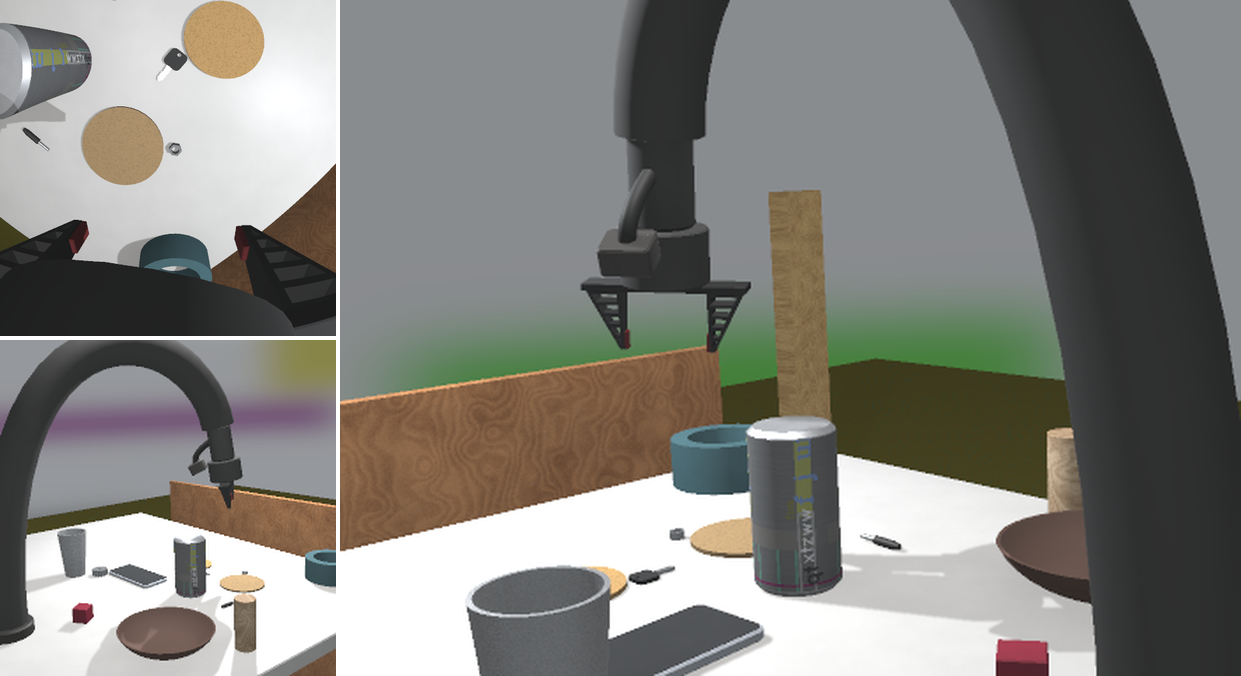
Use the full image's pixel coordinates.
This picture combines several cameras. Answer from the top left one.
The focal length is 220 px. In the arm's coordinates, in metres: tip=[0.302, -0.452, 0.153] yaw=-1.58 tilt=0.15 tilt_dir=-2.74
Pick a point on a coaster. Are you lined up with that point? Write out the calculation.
Coaster: pixel (123, 145)
Spot straight below the gripper: (165, 124)
Offset right in the image ~ -0.050 m
Offset up in the image ~ -0.024 m
Image right, in the arm's axes = (cos(yaw), sin(yaw)) = (cos(-1.58), sin(-1.58)) = (-0.009, -1.000)
Image up, in the arm's axes = (-sin(yaw), cos(yaw)) = (1.000, -0.009)
Move = offset right * image right + offset up * image up = -0.050 * (-0.009, -1.000) + (-0.024) * (1.000, -0.009) = (-0.024, 0.050) m
New position = tip + move = (0.302, -0.452) + (-0.024, 0.050) = (0.278, -0.402) m
Length of the move = sqrt((-0.024)**2 + 0.050**2) = 0.055 m
Lined up (within 0.02 m)? 0.055 >= 0.02, so no
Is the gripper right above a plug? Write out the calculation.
Plug: pixel (34, 138)
Spot straight below the gripper: (165, 124)
Offset right in the image ~ -0.165 m
Offset up in the image ~ -0.008 m
Image right, in the arm's axes = (cos(yaw), sin(yaw)) = (cos(-1.58), sin(-1.58)) = (-0.009, -1.000)
Image up, in the arm's axes = (-sin(yaw), cos(yaw)) = (1.000, -0.009)
Move = offset right * image right + offset up * image up = -0.165 * (-0.009, -1.000) + (-0.008) * (1.000, -0.009) = (-0.007, 0.165) m
New position = tip + move = (0.302, -0.452) + (-0.007, 0.165) = (0.295, -0.287) m
Length of the move = sqrt((-0.007)**2 + 0.165**2) = 0.165 m
Lined up (within 0.02 m)? 0.165 >= 0.02, so no
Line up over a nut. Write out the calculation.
Nut: pixel (176, 152)
Spot straight below the gripper: (165, 124)
Offset right in the image ~ 0.012 m
Offset up in the image ~ -0.034 m
Image right, in the arm's axes = (cos(yaw), sin(yaw)) = (cos(-1.58), sin(-1.58)) = (-0.009, -1.000)
Image up, in the arm's axes = (-sin(yaw), cos(yaw)) = (1.000, -0.009)
Move = offset right * image right + offset up * image up = 0.012 * (-0.009, -1.000) + (-0.034) * (1.000, -0.009) = (-0.034, -0.012) m
New position = tip + move = (0.302, -0.452) + (-0.034, -0.012) = (0.268, -0.464) m
Length of the move = sqrt((-0.034)**2 + (-0.012)**2) = 0.036 m
Lined up to begin with (within 0.02 m)? 0.036 >= 0.02, so no
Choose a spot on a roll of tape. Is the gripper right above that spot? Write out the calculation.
Roll of tape: pixel (177, 255)
Spot straight below the gripper: (165, 124)
Offset right in the image ~ 0.013 m
Offset up in the image ~ -0.164 m
Image right, in the arm's axes = (cos(yaw), sin(yaw)) = (cos(-1.58), sin(-1.58)) = (-0.009, -1.000)
Image up, in the arm's axes = (-sin(yaw), cos(yaw)) = (1.000, -0.009)
Move = offset right * image right + offset up * image up = 0.013 * (-0.009, -1.000) + (-0.164) * (1.000, -0.009) = (-0.164, -0.012) m
New position = tip + move = (0.302, -0.452) + (-0.164, -0.012) = (0.138, -0.464) m
Length of the move = sqrt((-0.164)**2 + (-0.012)**2) = 0.164 m
Lined up (within 0.02 m)? 0.164 >= 0.02, so no
